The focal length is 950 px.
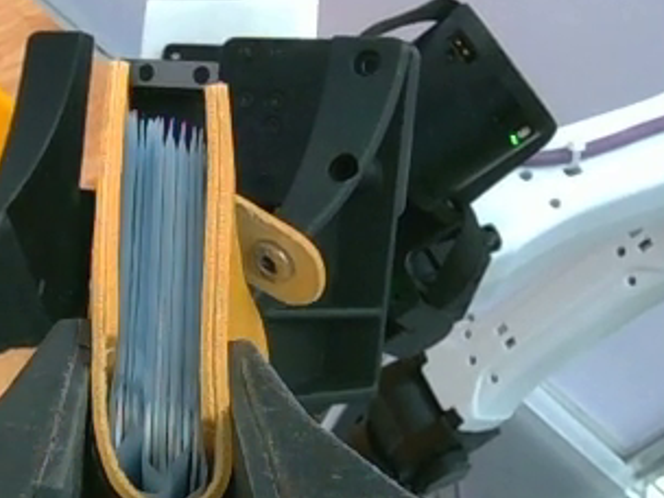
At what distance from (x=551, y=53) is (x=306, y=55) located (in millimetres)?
648

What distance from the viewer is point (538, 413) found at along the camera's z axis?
1.000 meters

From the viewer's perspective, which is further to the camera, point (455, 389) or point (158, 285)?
point (455, 389)

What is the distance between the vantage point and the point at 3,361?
644mm

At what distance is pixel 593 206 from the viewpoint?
17.92 inches

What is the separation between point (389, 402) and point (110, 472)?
57.9cm

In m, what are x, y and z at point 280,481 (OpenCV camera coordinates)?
(-0.005, 0.022, 0.089)

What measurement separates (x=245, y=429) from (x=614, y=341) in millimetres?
925

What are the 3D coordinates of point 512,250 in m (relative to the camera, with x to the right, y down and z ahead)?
(0.077, 0.000, 0.435)

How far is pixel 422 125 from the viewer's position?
13.80 inches

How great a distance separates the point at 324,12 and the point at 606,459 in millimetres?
532

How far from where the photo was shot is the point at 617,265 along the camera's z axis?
585 mm

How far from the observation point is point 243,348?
13.2 cm

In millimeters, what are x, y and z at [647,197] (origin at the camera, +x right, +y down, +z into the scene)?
(144, -24, 471)

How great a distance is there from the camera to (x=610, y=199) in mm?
459

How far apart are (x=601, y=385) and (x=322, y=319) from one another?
805mm

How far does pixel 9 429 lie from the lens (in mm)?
97

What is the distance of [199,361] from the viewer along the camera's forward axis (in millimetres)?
119

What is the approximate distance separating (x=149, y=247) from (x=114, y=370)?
19mm
